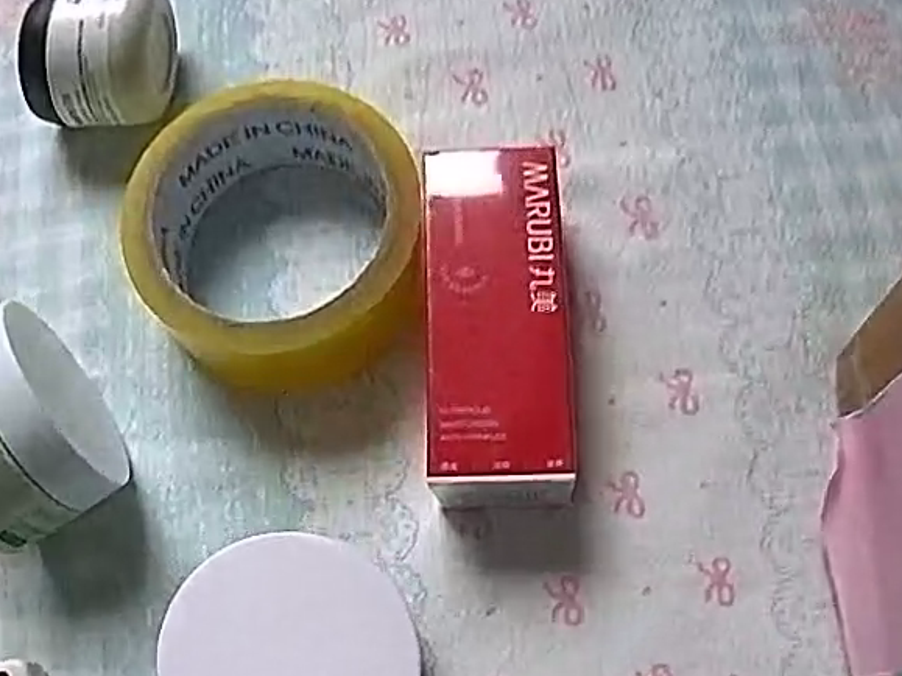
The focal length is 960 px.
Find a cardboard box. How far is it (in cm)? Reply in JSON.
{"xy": [493, 240], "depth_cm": 27.0}
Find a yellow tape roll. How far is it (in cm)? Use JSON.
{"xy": [251, 128], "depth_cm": 29.9}
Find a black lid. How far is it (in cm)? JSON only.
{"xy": [35, 22], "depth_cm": 29.8}
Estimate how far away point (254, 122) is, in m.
0.298
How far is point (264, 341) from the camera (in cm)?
27.6
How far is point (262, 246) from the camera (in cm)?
31.9
